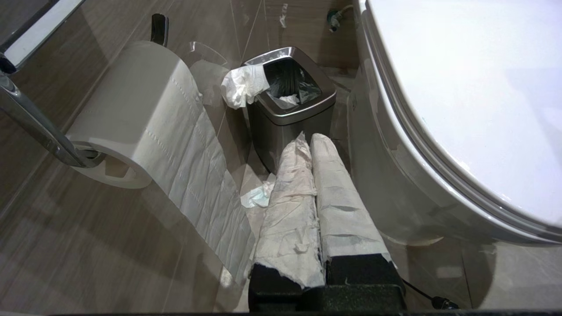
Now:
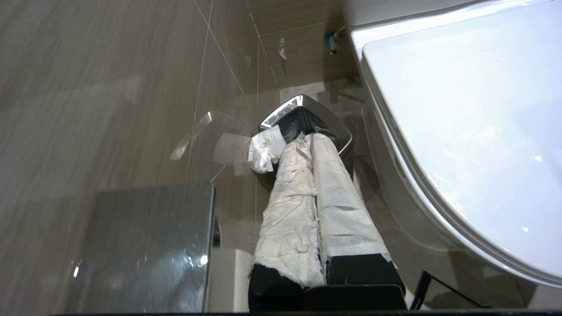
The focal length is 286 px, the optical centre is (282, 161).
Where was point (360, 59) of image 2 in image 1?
[362, 11]
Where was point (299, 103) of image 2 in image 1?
[288, 54]
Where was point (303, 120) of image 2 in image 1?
[289, 77]
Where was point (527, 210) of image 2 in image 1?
[514, 160]
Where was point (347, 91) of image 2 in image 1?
[337, 78]
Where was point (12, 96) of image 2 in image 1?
out of view
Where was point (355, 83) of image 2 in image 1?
[347, 74]
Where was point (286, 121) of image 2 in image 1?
[271, 70]
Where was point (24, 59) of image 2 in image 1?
out of view
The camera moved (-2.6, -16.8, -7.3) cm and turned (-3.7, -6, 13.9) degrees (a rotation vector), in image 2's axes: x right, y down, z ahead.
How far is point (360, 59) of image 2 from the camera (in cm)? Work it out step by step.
In image 1: (362, 11)
Lens distortion: small
Without the rotation = (362, 11) rotated by (3.7, 6, -13.9) degrees = (355, -38)
Disparity in y = -38 - 59 = -97 px
Pixels from centre = -38 - 161 = -199 px
Depth = (focal length × move down - pixels from centre × move ahead) / disparity = (286 × (-16.8) - (-199) × (-7.3)) / (-97) = (-4804.8 - 1452.7) / (-97) = -6257.5 / (-97) = 64.5 cm
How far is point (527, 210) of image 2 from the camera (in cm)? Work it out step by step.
In image 1: (514, 160)
Lens distortion: small
Without the rotation = (514, 160) rotated by (3.7, 6, -13.9) degrees = (560, 75)
Disparity in y = 75 - 210 = -135 px
Pixels from centre = 75 - 161 = -86 px
Depth = (focal length × move down - pixels from centre × move ahead) / disparity = (286 × (-16.8) - (-86) × (-7.3)) / (-135) = (-4804.8 - 627.8) / (-135) = -5432.6 / (-135) = 40.2 cm
